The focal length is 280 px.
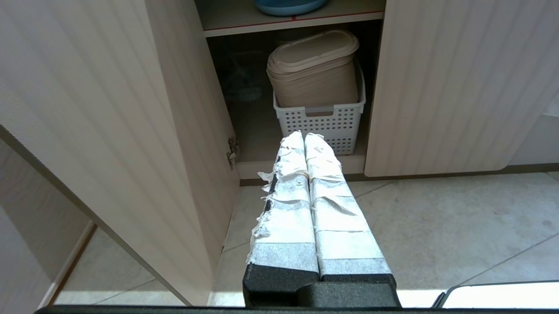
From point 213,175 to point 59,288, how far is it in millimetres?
564

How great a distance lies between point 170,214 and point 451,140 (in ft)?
2.385

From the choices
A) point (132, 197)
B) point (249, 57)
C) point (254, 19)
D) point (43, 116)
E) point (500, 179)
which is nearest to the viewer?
point (43, 116)

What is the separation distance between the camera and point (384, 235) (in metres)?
0.789

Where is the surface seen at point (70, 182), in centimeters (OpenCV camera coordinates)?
(-25.3, 2.5, 33.3)

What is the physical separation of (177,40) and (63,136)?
0.996 ft

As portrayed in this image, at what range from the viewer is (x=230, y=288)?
739mm

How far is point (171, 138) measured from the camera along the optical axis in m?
0.522

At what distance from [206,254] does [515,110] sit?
2.714 feet

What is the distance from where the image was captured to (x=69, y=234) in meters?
0.834

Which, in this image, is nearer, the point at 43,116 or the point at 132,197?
the point at 43,116

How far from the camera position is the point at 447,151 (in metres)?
0.791

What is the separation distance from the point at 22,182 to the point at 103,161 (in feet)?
1.743

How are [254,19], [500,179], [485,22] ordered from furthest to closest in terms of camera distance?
[500,179]
[254,19]
[485,22]

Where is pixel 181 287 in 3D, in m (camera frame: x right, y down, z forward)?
(-0.200, 0.253, 0.562)

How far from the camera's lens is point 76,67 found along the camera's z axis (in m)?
0.331

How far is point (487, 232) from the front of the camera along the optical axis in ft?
2.478

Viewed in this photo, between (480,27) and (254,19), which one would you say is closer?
(480,27)

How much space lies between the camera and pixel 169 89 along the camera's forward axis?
1.681ft

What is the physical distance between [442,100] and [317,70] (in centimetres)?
31.1

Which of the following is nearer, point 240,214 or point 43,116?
point 43,116

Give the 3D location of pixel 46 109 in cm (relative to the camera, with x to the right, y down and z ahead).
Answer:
(-25.6, -5.8, 30.2)

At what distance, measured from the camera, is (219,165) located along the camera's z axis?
752mm
